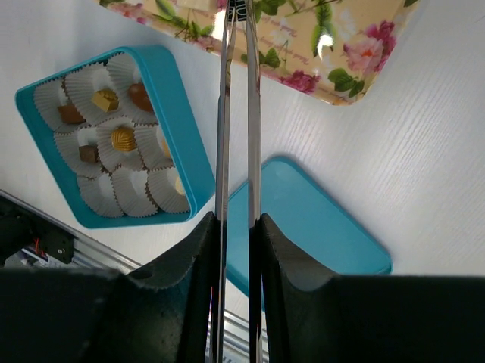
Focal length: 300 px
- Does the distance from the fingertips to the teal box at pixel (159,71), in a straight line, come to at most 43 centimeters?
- Yes
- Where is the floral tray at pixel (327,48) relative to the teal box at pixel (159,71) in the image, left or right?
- Right
